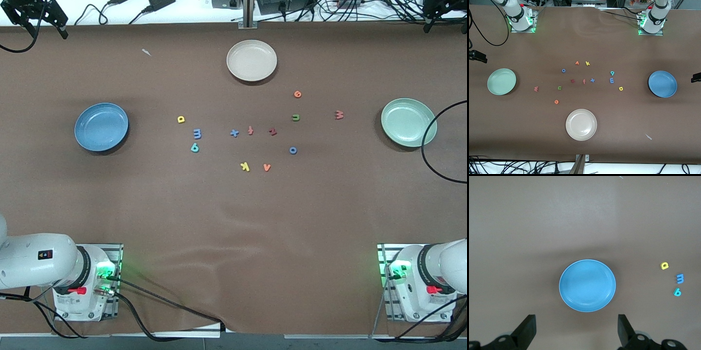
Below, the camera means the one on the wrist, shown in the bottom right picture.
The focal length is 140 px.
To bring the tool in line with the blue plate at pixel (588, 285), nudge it right.
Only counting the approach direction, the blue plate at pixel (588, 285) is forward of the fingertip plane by 34.5 centimetres.
